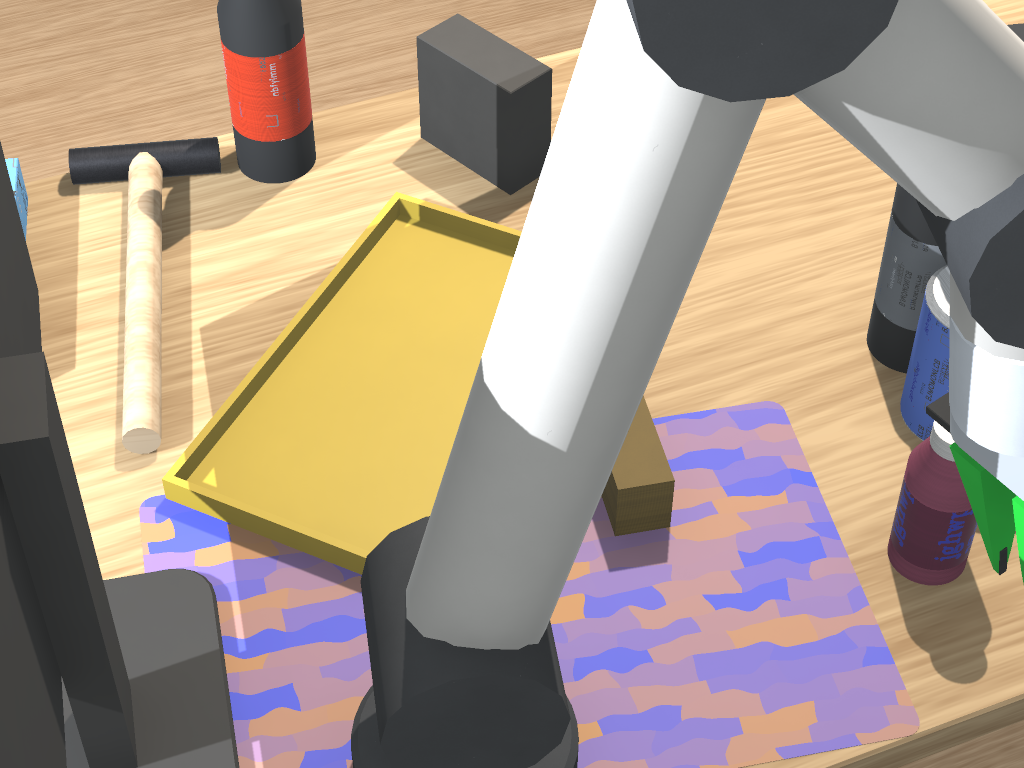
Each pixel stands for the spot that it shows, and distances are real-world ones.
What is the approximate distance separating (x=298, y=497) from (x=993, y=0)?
77.9 centimetres

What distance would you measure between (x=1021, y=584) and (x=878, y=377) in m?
0.187

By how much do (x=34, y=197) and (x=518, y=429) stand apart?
2.292 feet

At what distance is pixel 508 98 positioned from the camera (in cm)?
129.5

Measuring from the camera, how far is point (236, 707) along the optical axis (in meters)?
1.040

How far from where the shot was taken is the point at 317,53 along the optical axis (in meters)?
2.758

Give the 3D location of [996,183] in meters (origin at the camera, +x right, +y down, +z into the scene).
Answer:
(0.189, -0.078, 0.708)

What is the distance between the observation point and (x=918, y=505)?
1.061 metres

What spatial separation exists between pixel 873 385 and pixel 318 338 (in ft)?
1.242

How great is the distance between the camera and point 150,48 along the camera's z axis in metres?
2.766

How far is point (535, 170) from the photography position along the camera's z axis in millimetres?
1364

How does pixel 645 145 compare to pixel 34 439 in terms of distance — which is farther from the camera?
pixel 34 439

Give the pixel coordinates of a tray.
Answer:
(357,390)

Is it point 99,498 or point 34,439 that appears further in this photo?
point 99,498

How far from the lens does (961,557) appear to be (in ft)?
3.577

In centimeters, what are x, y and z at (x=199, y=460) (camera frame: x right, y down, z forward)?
(-20.1, 4.9, 116.4)

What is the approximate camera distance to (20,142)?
2606 mm

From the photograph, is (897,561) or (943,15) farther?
(897,561)

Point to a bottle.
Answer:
(932, 515)
